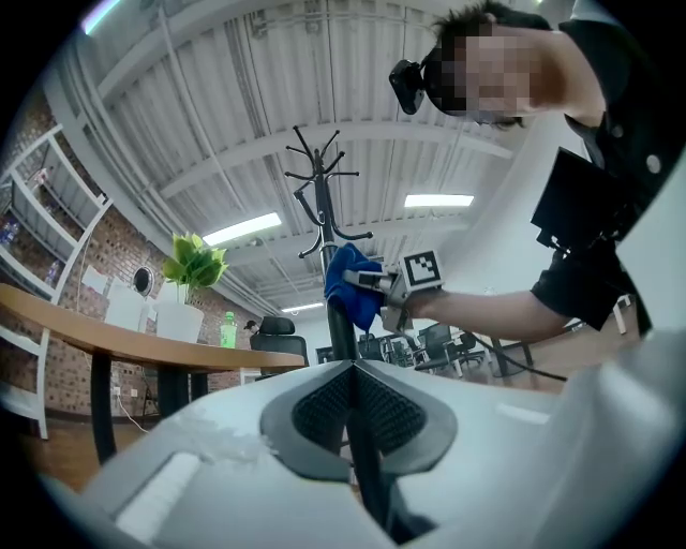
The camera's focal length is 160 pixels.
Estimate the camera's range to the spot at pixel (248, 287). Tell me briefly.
The estimated depth of the spot at pixel (248, 287) from the camera is 3.35 m.
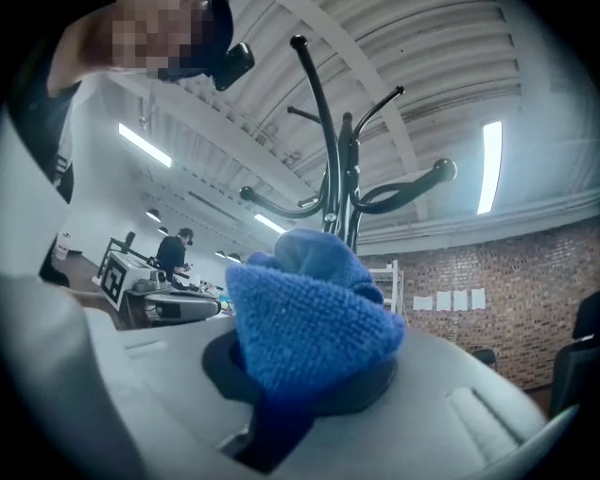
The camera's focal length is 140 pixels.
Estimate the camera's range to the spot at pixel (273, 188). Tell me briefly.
The estimated depth of the spot at pixel (273, 188) from the camera is 2.55 m.
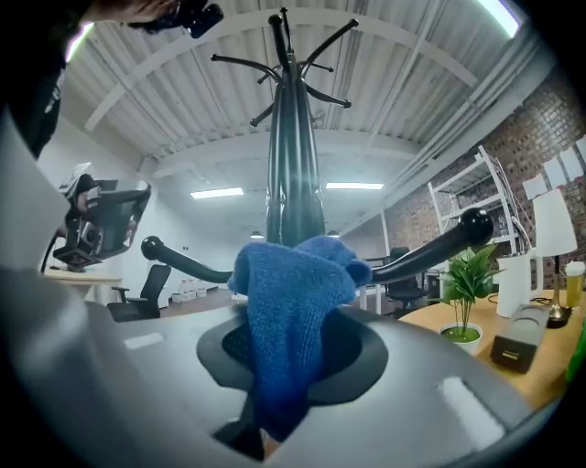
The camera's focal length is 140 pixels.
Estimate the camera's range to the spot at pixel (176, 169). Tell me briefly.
The estimated depth of the spot at pixel (176, 169) from the camera is 1.99 m.
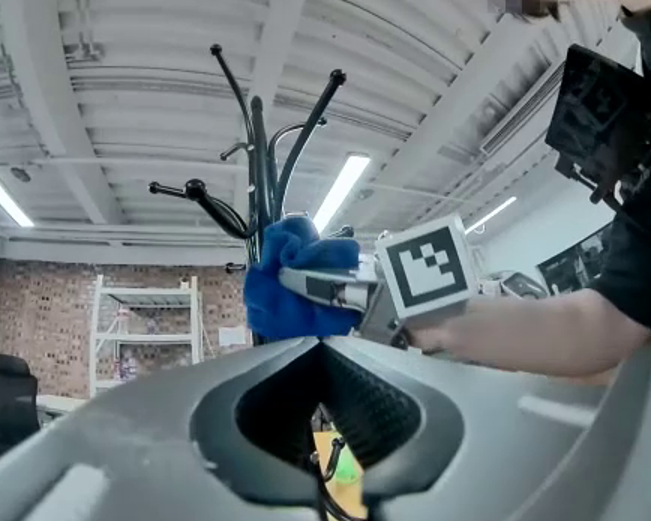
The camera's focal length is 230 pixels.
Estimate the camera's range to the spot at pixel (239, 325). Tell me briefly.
The estimated depth of the spot at pixel (239, 325) from the camera is 2.64 m.
